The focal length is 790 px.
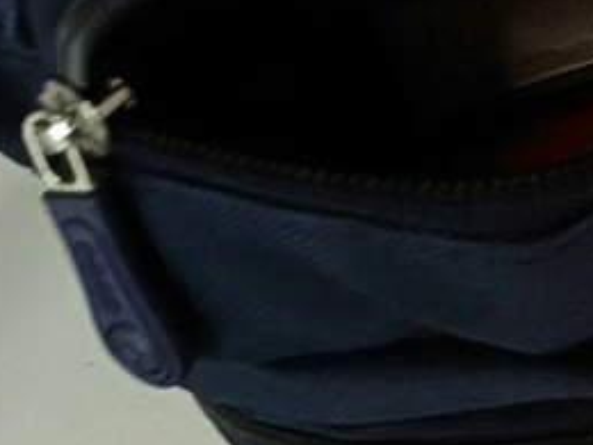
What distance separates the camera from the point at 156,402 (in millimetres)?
408

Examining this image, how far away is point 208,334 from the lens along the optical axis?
0.355 ft

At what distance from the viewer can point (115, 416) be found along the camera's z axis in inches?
16.32

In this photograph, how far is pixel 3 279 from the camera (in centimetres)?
51.4

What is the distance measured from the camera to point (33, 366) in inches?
18.18

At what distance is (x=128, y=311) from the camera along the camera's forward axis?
0.10 m

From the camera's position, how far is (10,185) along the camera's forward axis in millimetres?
562
